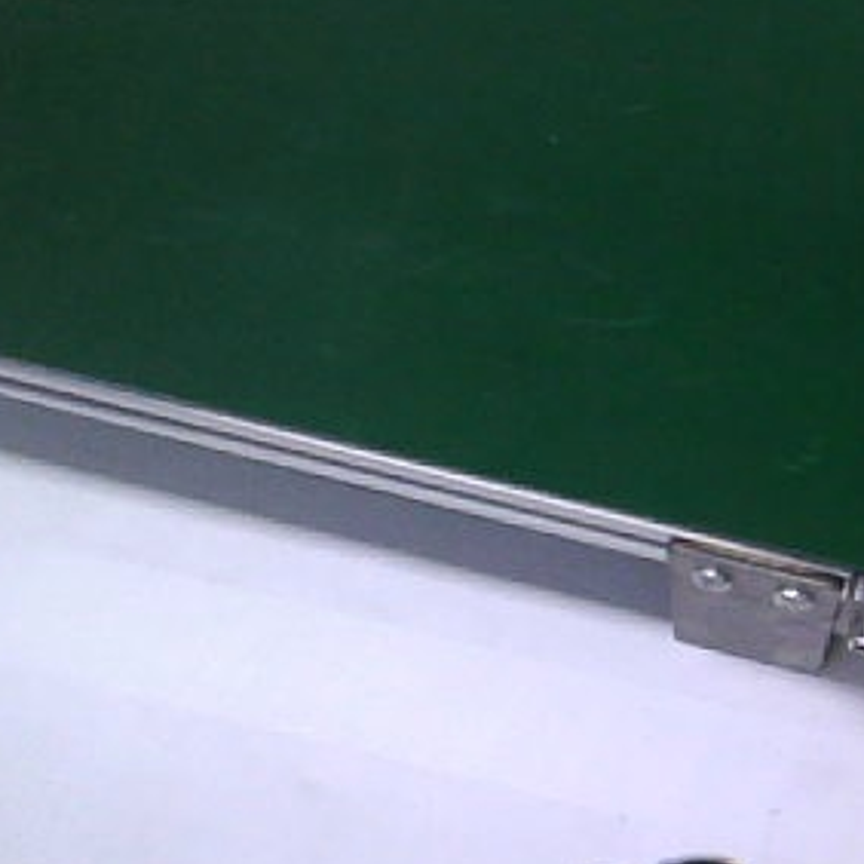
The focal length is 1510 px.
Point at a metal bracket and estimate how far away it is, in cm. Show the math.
Position in the image: (752, 605)
Endpoints: (672, 585), (833, 625)
Size in the image = sqrt((833 - 672)^2 + (625 - 585)^2) = 166 px
Physical size ≈ 3.2 cm
Distance = focal length * physical size / size in the image = 1510 * 3.2 / 166 = 29.1 cm
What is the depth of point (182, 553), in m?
0.352
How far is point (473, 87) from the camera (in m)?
0.305
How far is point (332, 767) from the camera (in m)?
0.336
